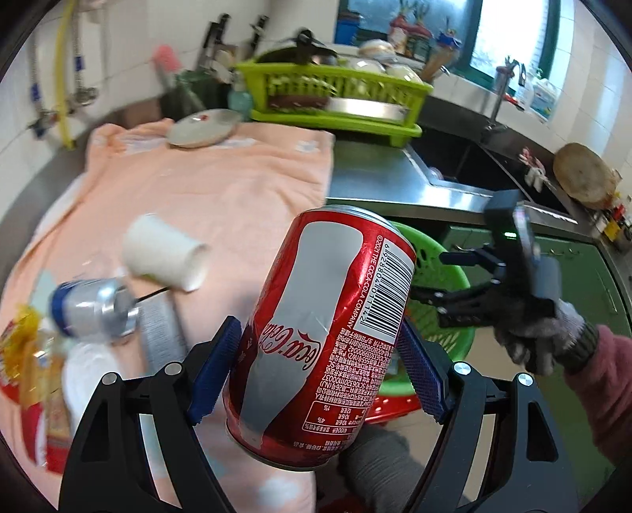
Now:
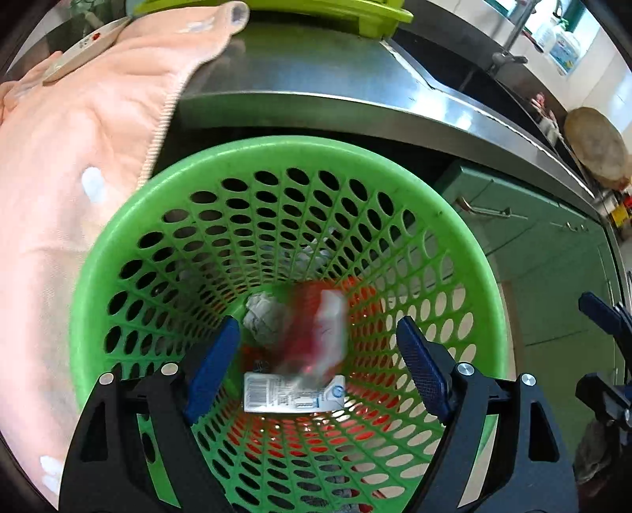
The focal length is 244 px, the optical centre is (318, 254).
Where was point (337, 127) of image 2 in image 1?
[390, 214]
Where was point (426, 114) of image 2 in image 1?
[428, 204]
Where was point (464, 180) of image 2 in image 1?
[454, 233]
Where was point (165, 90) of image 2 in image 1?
[320, 193]
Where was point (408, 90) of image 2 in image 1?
[419, 190]
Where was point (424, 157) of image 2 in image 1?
[429, 224]
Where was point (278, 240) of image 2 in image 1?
hidden
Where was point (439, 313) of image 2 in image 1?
hidden
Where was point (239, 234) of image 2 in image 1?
hidden
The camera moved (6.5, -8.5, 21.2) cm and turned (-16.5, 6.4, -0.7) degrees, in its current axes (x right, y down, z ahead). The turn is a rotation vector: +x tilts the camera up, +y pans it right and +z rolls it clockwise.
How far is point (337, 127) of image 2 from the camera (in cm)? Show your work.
In image 1: (390, 214)
Lens distortion: too large to triangulate
Depth ≈ 16.0 cm
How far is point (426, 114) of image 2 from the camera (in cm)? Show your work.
In image 1: (428, 204)
Lens distortion: too large to triangulate
Depth ≈ 15.8 cm
